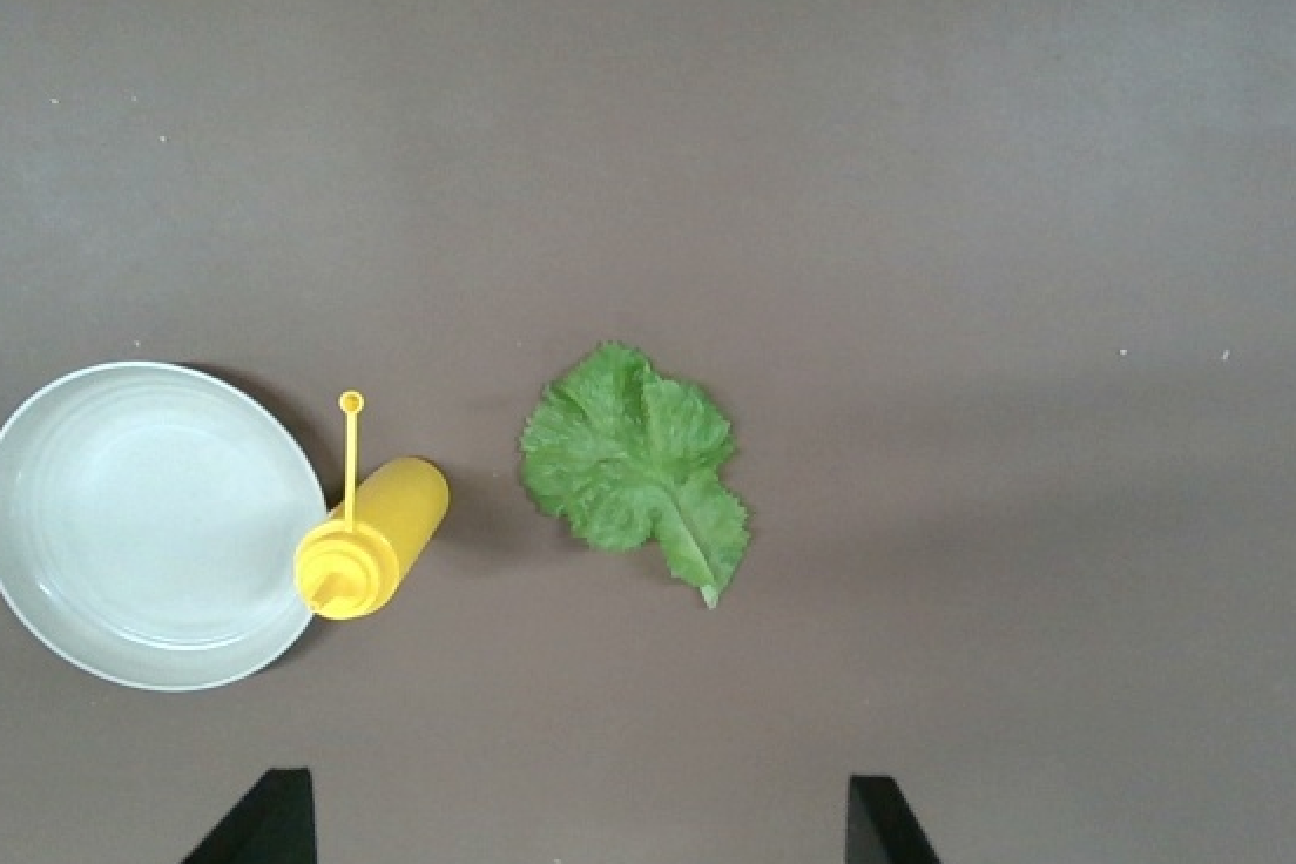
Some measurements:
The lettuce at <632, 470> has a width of 14.7 cm.
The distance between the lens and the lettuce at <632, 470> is 53.8 cm.
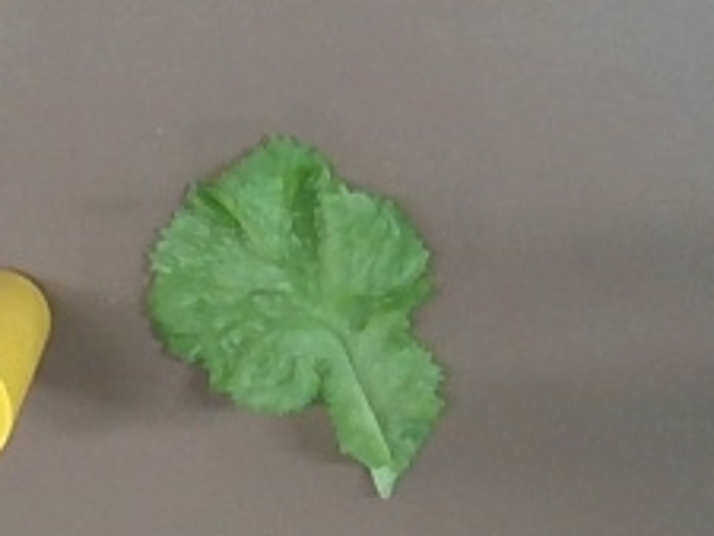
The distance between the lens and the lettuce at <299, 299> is 54.8 cm.
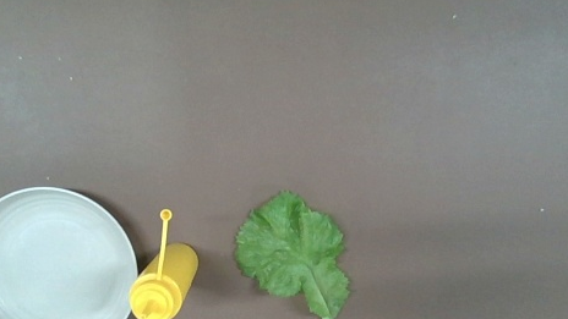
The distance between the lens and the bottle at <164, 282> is 42.1 cm.
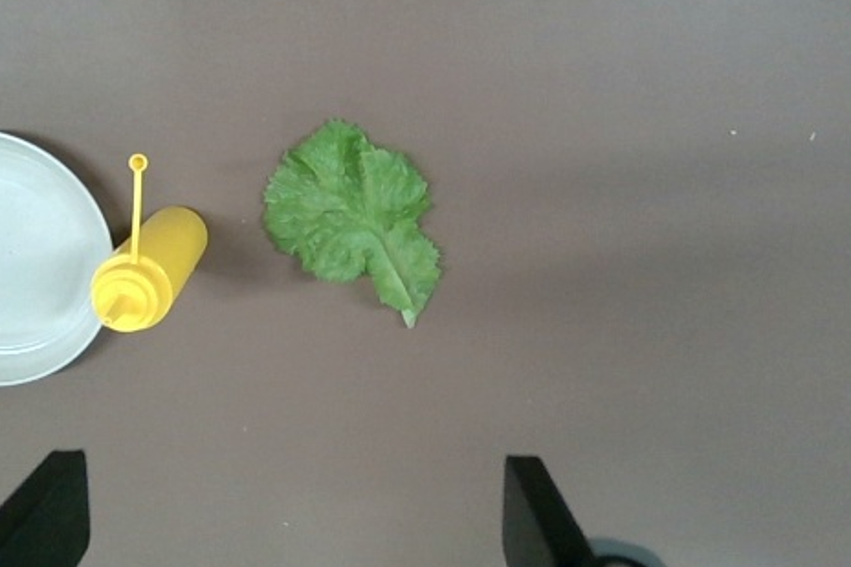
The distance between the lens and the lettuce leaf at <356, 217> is 53.9 cm.
